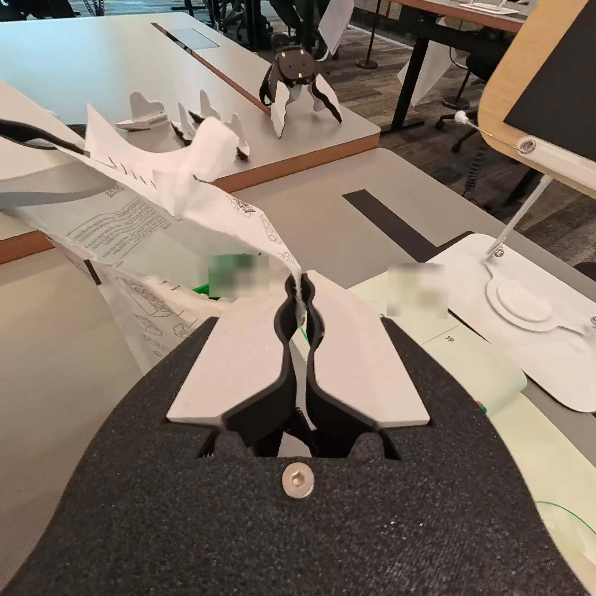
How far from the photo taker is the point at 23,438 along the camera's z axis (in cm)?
24.2

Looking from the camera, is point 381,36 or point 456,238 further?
point 381,36

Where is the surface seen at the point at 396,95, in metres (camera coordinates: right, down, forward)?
(0.947, -1.946, 2.543)

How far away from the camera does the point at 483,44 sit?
1.223 meters

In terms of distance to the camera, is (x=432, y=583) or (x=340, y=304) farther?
(x=340, y=304)

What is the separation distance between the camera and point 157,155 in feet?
0.470

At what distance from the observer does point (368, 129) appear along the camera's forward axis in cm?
54.8

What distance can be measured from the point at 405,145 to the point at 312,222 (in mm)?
1998

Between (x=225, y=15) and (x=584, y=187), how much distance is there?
5.076 metres

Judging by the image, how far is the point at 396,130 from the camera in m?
2.088

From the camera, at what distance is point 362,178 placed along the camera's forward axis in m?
0.497

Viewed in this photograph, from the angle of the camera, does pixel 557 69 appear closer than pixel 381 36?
Yes

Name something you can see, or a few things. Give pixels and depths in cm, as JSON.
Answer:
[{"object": "instruction booklet", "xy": [467, 365], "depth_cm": 27.4}]

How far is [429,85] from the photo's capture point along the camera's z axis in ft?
6.656

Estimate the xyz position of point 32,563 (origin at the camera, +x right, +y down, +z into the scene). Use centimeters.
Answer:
(-4.2, 4.2, 4.4)

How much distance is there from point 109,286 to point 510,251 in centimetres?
48.3

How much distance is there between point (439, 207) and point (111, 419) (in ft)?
1.697

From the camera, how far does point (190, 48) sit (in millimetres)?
826
